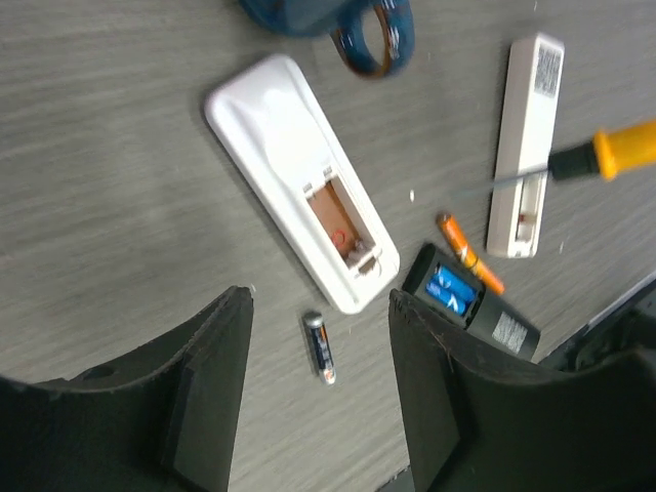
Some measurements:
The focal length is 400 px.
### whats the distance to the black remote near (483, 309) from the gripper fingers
18 cm.

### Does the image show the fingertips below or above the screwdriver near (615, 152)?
Below.

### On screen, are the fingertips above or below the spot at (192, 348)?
Above.

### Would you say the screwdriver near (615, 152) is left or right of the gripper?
Right.

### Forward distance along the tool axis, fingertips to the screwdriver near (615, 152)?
4 cm.

